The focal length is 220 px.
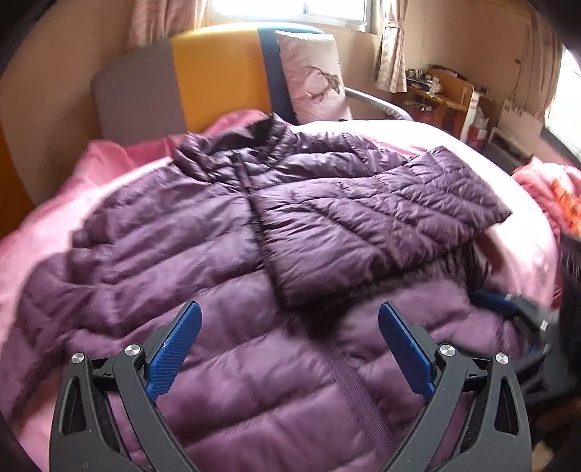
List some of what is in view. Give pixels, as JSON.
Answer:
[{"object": "pink bed", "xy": [43, 232]}]

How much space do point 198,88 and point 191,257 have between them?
2.883 feet

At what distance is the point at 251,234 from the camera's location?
19.1 centimetres

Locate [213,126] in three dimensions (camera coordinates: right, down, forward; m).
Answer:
(-0.303, -0.461, 0.755)

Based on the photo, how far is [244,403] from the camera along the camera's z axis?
98mm

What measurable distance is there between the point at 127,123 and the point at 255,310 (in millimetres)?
954

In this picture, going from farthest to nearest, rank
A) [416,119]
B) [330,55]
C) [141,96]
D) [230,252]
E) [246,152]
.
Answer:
[416,119] > [330,55] > [141,96] > [246,152] > [230,252]

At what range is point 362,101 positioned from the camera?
2.859 feet

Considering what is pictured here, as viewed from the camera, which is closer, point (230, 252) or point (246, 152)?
point (230, 252)

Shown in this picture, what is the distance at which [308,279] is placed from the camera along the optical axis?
5.69 inches

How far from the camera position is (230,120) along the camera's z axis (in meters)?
0.771

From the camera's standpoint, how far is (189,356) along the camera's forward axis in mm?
119

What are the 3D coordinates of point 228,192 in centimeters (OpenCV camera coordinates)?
(-7.1, -5.8, 24.3)

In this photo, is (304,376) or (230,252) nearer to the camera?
(304,376)

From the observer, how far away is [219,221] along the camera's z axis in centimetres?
20.5

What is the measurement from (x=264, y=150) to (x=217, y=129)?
0.600 m

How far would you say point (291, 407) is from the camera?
97 millimetres

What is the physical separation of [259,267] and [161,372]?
0.376 ft
